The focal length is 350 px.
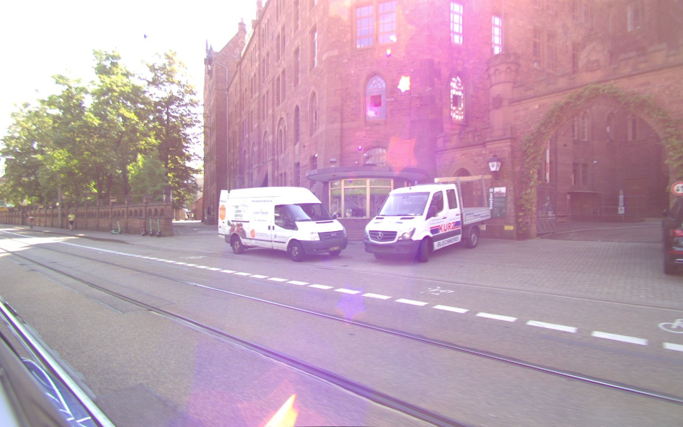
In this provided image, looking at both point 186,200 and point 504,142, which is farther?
point 186,200

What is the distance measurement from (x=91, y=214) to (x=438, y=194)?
35.0 m

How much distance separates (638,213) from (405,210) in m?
20.4

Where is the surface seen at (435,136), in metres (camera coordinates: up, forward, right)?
(3.63, 17.36, 4.86)

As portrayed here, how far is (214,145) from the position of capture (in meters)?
54.1

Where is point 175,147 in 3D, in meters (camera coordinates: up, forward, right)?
(7.50, 41.96, -18.97)

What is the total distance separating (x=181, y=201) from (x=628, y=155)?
42.2 metres

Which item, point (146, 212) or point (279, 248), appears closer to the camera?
point (279, 248)

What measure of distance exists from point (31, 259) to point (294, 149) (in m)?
15.3

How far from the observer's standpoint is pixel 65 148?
3286 centimetres

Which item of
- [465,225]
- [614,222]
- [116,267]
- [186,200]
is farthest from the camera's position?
[186,200]

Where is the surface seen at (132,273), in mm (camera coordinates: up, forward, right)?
(-1585, 9493, -5453)

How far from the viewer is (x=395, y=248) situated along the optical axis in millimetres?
10410

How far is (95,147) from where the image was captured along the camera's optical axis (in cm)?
3130

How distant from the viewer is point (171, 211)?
23.2 m

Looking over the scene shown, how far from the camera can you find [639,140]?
2410 cm

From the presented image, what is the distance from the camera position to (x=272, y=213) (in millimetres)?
12449

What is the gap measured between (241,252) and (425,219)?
291 inches

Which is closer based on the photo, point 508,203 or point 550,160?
point 508,203

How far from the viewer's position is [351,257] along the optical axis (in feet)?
40.3

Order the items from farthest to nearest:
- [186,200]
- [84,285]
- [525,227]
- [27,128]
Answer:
1. [27,128]
2. [186,200]
3. [525,227]
4. [84,285]

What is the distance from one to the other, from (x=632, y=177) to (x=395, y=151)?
18.3m

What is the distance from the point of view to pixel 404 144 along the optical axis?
1795 cm
